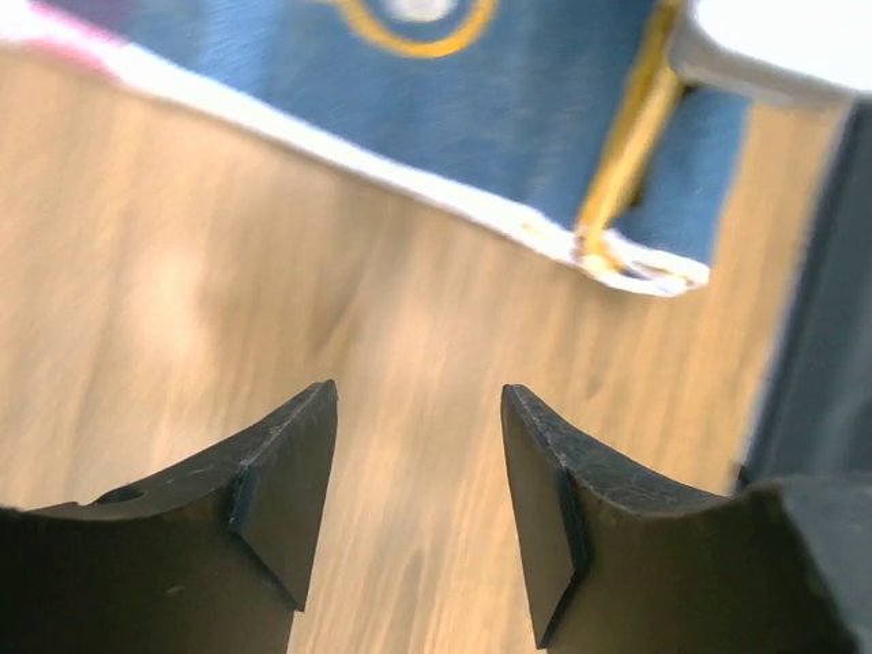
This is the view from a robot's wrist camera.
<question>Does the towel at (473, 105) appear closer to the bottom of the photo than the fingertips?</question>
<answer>Nope.</answer>
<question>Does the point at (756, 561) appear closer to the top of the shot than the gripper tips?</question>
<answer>Nope.</answer>
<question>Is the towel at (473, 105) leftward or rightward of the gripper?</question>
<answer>I'm going with right.</answer>
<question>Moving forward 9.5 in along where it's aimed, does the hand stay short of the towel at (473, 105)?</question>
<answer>Nope.</answer>
